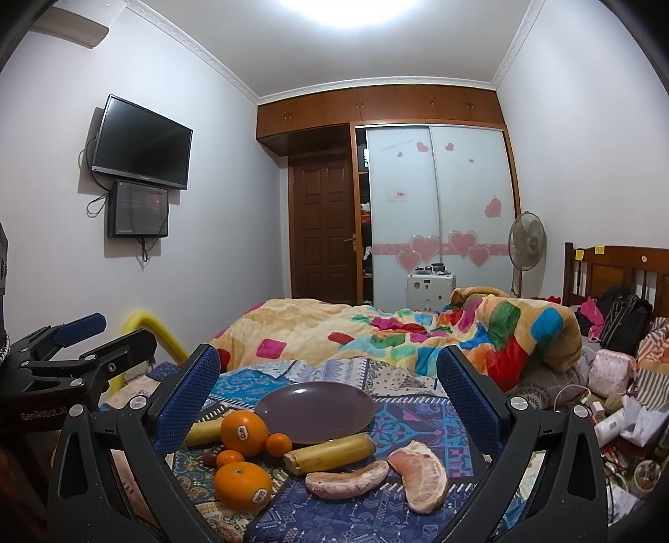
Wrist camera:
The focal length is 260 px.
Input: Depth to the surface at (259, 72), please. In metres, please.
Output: The camera is 1.82 meters from the surface at (259, 72).
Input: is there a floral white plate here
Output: no
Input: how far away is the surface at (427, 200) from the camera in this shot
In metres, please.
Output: Looks like 2.07 meters.
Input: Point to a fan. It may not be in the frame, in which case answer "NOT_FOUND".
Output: (526, 242)
